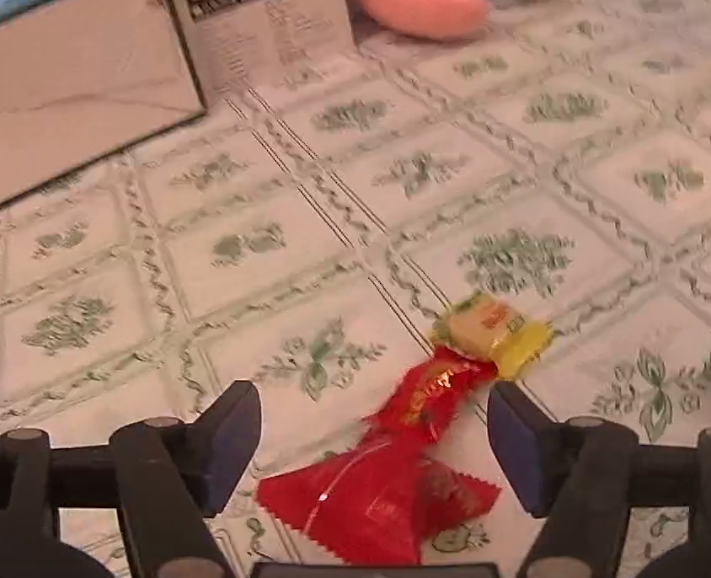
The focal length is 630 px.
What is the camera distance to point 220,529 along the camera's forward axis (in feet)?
0.68

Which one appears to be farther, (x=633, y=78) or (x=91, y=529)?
(x=633, y=78)

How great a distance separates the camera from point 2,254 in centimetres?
35.8

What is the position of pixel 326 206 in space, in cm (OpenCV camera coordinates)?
(-1.5, -4.4, 33.0)

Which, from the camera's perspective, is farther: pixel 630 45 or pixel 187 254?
pixel 630 45

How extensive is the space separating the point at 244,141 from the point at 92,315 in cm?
16.4

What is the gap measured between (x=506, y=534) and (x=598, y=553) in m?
0.13

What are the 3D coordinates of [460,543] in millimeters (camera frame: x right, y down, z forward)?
(33, 82, 189)

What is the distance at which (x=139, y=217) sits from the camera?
1.173ft

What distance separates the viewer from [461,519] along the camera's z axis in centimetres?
19.2

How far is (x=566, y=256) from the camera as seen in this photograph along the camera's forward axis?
0.896 ft

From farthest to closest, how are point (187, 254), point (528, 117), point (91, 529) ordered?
1. point (528, 117)
2. point (187, 254)
3. point (91, 529)

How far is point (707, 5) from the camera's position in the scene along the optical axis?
0.45 meters

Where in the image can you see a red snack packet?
[392,484]

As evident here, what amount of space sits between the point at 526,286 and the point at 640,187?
9.3cm

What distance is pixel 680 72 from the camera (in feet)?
1.21

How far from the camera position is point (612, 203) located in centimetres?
29.1

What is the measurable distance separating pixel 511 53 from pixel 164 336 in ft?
1.03

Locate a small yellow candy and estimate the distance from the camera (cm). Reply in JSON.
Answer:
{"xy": [494, 337], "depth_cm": 23.4}
